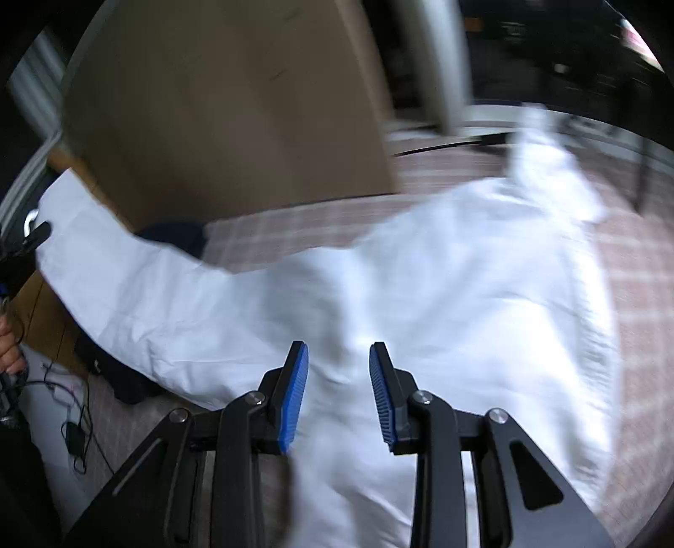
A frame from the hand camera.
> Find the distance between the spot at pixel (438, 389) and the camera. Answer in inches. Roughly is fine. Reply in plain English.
The spot at pixel (438, 389) is at a depth of 6 inches.
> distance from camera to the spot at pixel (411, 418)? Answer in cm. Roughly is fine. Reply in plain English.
Looking through the camera, the spot at pixel (411, 418) is about 7 centimetres away.
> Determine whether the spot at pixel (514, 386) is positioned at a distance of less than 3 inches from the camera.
no
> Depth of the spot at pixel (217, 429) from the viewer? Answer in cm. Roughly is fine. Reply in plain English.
The spot at pixel (217, 429) lies at roughly 7 centimetres from the camera.
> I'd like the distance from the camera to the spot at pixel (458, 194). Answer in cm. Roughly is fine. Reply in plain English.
The spot at pixel (458, 194) sits 21 centimetres from the camera.
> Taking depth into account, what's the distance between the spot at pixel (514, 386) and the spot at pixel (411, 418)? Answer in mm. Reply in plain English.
Going straight from the spot at pixel (514, 386) to the spot at pixel (411, 418) covers 115 millimetres.
